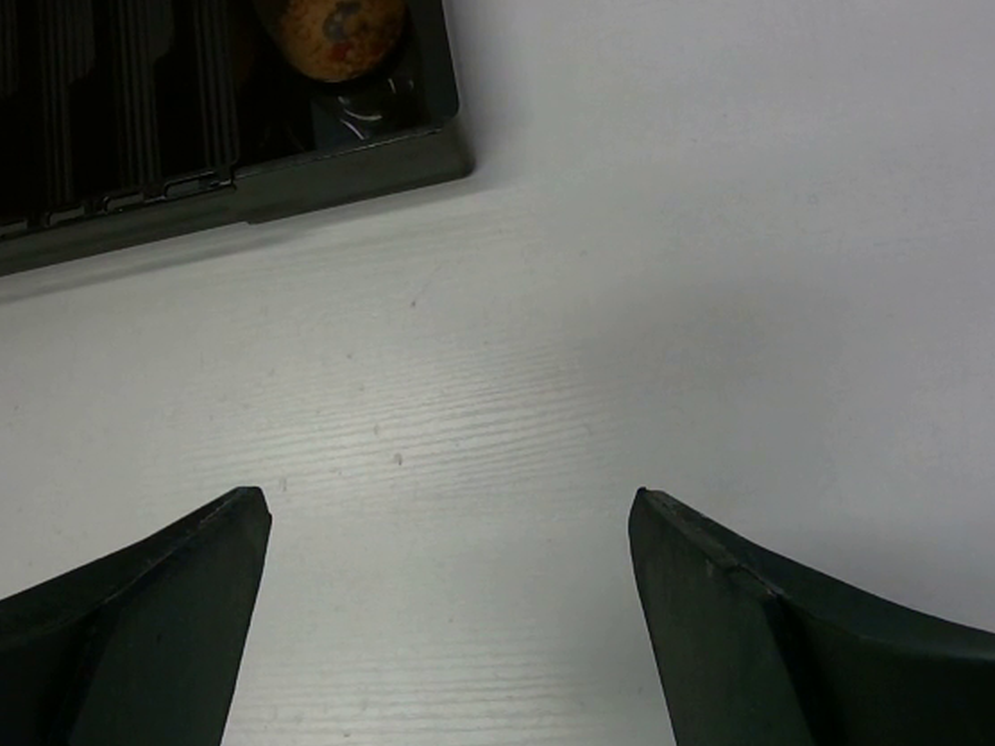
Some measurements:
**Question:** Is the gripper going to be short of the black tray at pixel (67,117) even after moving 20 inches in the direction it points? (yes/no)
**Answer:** No

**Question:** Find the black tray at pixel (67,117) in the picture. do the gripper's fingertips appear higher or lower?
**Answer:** Lower

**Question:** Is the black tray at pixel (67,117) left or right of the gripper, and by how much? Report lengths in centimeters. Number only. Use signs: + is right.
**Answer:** -18.7

